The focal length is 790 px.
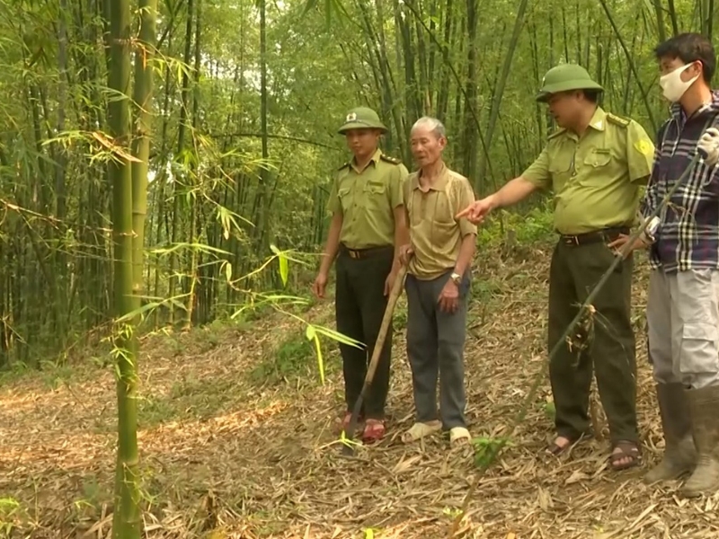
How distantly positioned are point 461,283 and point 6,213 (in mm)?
1779

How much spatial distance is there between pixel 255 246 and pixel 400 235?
25.5ft

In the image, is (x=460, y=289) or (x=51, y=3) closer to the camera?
(x=51, y=3)

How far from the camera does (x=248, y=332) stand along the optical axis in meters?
7.47

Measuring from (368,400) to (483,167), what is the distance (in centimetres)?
474

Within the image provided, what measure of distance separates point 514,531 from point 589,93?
156 cm

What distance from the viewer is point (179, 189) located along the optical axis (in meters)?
2.14

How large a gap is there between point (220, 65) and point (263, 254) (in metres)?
2.77

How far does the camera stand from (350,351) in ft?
11.9

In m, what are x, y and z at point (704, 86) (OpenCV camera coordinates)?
(1.10, -0.58, 2.50)

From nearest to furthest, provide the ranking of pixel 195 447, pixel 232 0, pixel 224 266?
pixel 224 266, pixel 195 447, pixel 232 0

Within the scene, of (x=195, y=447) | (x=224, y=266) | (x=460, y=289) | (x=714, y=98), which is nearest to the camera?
(x=224, y=266)

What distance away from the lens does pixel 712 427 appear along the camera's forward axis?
2484mm

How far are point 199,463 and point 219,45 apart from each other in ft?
24.5

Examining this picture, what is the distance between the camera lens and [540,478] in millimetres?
2935

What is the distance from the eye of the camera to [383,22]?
23.9 feet

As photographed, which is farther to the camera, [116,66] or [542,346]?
[542,346]

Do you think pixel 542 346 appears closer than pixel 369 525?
No

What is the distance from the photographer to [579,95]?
9.40 feet

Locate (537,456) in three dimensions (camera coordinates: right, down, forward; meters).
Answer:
(0.70, 0.74, 3.11)

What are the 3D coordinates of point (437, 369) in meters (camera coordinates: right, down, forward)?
(0.35, 0.45, 3.57)

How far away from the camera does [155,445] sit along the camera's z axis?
4.34 meters

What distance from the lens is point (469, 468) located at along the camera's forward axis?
312cm
